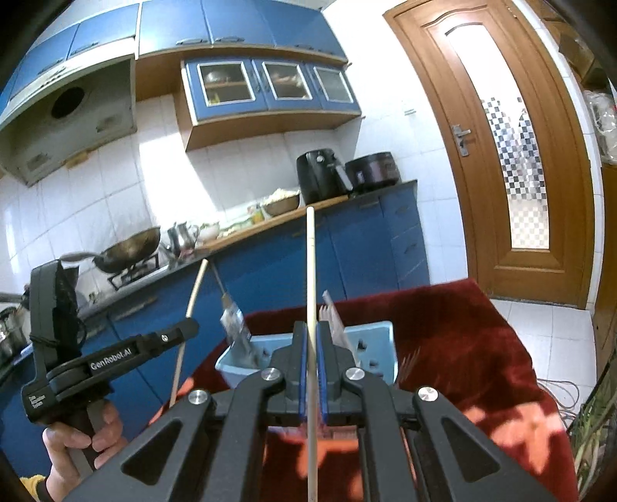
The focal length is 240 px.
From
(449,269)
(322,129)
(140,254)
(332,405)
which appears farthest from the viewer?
(322,129)

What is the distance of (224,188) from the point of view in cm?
116.3

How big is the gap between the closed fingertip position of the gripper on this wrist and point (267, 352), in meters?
0.172

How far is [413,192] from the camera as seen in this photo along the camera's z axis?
51.82 inches

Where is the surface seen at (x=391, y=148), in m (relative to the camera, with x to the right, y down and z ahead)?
(0.524, -0.765, 1.313)

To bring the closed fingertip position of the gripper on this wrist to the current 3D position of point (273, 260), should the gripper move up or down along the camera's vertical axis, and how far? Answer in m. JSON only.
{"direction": "up", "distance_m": 0.064}

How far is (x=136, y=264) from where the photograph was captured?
741 millimetres

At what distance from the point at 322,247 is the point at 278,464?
2.599ft

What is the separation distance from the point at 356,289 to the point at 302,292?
0.291 m

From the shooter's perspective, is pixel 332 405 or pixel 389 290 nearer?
pixel 332 405

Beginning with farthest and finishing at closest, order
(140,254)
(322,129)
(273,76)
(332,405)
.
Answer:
(322,129) → (273,76) → (140,254) → (332,405)

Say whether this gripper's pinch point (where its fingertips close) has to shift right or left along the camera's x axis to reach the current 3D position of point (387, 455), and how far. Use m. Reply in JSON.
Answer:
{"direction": "right", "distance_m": 0.019}

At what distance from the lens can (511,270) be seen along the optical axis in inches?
38.95

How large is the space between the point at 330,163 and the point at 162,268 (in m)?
0.929

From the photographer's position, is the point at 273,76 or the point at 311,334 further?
the point at 273,76

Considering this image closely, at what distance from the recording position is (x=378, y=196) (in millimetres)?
1106

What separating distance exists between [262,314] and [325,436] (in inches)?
16.26

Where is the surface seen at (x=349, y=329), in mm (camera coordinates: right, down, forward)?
(42, 64, 240)

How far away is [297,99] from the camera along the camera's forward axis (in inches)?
40.37

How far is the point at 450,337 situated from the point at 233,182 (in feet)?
4.027

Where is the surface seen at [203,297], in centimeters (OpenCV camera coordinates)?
(-32.2, 9.1, 66.9)

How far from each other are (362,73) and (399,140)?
548 mm

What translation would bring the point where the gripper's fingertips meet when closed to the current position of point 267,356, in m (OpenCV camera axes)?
(-0.053, 0.074, 0.150)

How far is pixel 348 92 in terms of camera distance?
1242 millimetres

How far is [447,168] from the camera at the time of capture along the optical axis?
3.593 feet

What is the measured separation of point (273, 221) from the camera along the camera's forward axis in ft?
2.520

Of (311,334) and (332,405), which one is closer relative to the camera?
(332,405)
